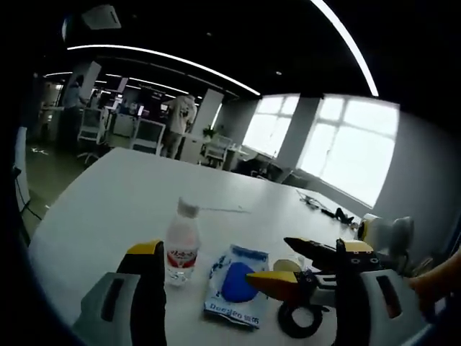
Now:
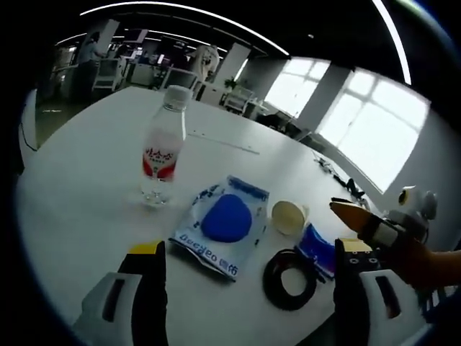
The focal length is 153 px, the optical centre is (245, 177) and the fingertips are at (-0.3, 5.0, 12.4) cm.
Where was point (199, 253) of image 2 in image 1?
[228, 315]
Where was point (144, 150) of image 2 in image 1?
[169, 250]
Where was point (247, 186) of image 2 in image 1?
[248, 251]
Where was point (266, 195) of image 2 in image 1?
[265, 256]
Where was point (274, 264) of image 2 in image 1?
[284, 308]
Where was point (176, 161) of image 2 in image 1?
[196, 256]
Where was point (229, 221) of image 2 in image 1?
[241, 285]
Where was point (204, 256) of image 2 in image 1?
[232, 316]
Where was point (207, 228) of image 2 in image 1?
[227, 294]
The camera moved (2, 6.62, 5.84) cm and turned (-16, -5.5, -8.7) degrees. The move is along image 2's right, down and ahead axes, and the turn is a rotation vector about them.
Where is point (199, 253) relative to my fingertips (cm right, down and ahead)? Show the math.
Same point in image 1: (228, 315)
Lens distortion: too large to triangulate
Depth ≈ 16.7 cm
Right of the camera ≈ -5.8 cm
Down from the camera ≈ 9.4 cm
Offset = (right, down, depth) − fingertips = (-5.8, 9.4, 16.7) − (-0.3, 5.0, 12.4) = (-5.5, 4.4, 4.3) cm
Would the fingertips close on that exact spot? no
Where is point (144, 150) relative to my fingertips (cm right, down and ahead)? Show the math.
Same point in image 1: (169, 250)
Lens distortion: large, but it mostly cancels out here
With the camera's turn undone = (169, 250) rotated by (16, 5.5, 8.7) degrees = (186, 191)
Disparity in x = 186 − 144 = 42 px
Pixels from centre = 186 − 245 = -59 px
Depth = (focal length × move right − pixels from centre × move ahead) / disparity = (153 × 2 − (-59) × 5.84) / 42 = (306 − (-344.56)) / 42 = 650.56 / 42 = 15.5 cm
Right of the camera ≈ -12.4 cm
Down from the camera ≈ -3.4 cm
Offset = (right, down, depth) − fingertips = (-12.4, -3.4, 15.5) − (-0.3, 5.0, 12.4) = (-12.1, -8.4, 3.1) cm
Would the fingertips close on that exact spot? no
